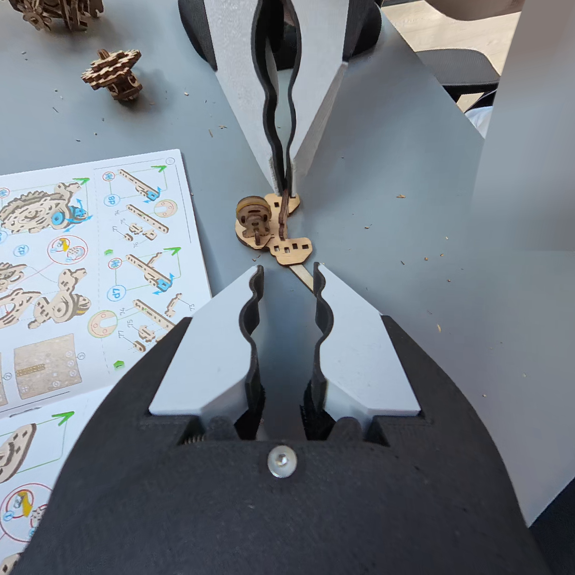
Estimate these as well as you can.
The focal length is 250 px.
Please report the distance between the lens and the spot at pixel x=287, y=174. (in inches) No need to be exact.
6
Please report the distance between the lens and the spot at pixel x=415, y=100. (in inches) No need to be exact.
9
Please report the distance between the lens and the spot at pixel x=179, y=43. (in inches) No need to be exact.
9
